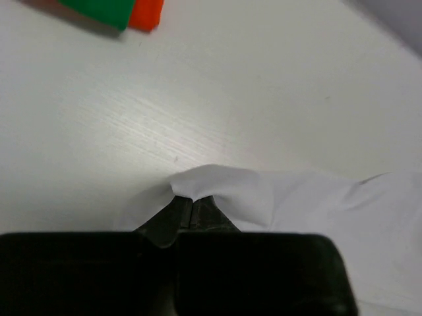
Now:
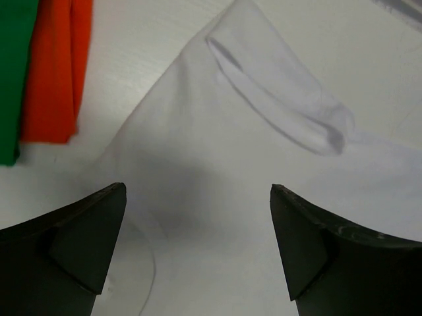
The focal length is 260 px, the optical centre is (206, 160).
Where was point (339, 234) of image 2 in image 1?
on the gripper
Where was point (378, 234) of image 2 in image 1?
on the gripper
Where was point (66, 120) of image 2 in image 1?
[154, 14]
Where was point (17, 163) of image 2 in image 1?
[114, 41]
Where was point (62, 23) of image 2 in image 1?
out of view
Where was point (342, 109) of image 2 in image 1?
[315, 50]
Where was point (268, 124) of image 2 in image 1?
[271, 49]
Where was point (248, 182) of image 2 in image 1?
[260, 84]
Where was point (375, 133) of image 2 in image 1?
[336, 70]
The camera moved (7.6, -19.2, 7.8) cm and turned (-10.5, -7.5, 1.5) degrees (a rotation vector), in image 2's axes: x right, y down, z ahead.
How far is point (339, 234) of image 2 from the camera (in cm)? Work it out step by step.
Match in image 1: it moves with the camera, so can't triangulate
Depth by eye ≈ 7.6 cm
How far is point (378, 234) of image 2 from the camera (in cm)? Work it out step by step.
Match in image 1: it moves with the camera, so can't triangulate
Depth by eye ≈ 7.8 cm
